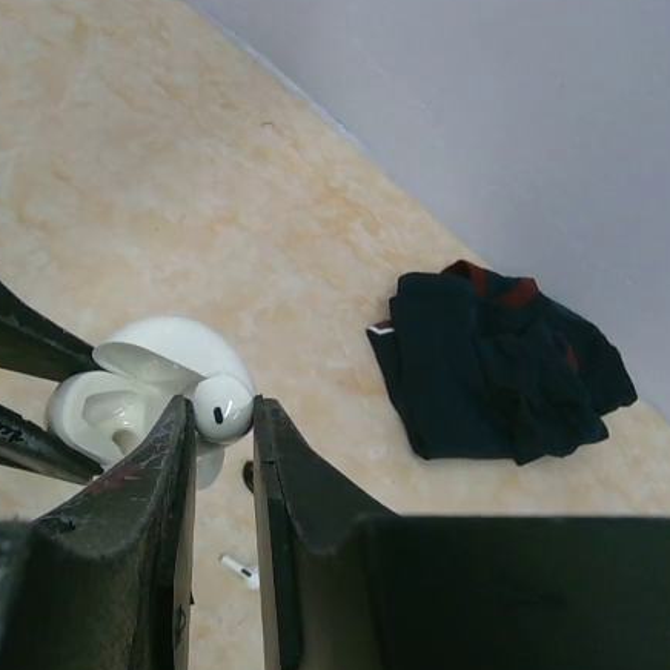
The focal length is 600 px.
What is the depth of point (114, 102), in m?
0.60
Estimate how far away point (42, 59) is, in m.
0.60
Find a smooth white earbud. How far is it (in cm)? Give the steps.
Pixel: (222, 398)
Edges: (222, 374), (222, 443)
Size in pixels = 443 - 374 = 69 px
Actual size ≈ 1.6 cm
Distance from the camera = focal length × actual size / size in pixels = 600 × 1.6 / 69 = 13.9 cm
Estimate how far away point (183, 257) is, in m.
0.54
